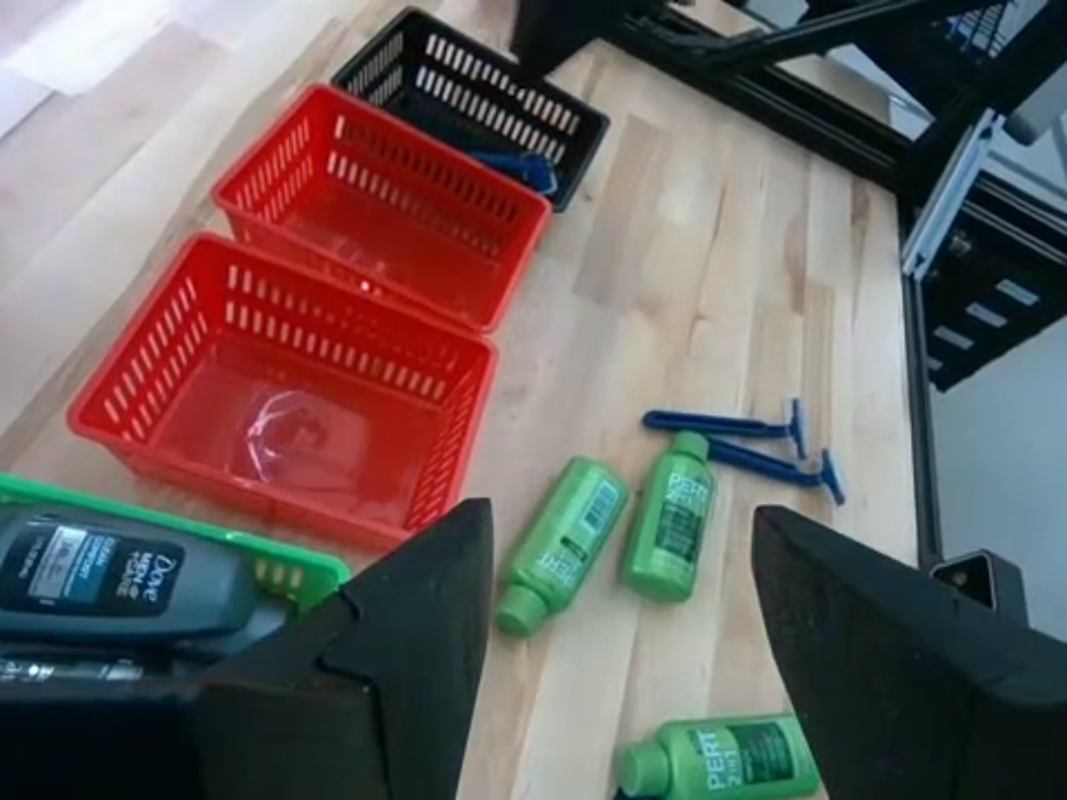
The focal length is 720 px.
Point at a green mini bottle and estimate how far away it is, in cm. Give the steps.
Location: (665, 543)
Edge pixels: (638, 508), (705, 522)
Apparent size = √((705 - 638)² + (522 - 508)²) = 68 px
Physical size ≈ 3.8 cm
Distance from the camera = focal length · physical size / apparent size = 720 · 3.8 / 68 = 40.2 cm
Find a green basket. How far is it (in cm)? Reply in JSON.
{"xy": [298, 574], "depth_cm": 27.9}
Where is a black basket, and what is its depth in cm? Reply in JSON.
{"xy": [423, 70], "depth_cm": 49.8}
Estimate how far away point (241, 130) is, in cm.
44.0
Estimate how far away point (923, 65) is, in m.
0.754
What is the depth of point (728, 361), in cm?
49.6
